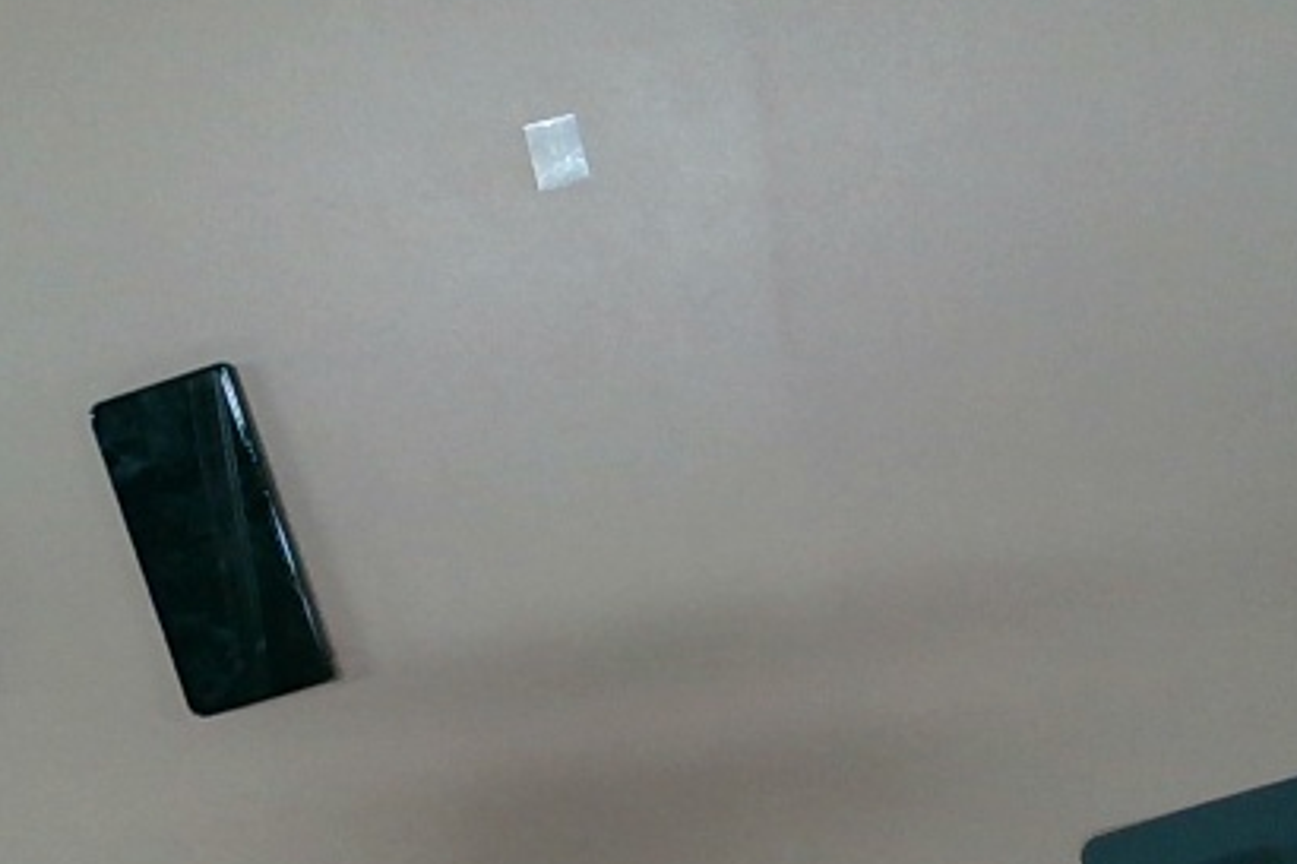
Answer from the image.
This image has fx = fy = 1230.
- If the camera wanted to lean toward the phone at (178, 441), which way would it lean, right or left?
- Left
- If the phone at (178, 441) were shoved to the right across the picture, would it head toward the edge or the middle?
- The middle
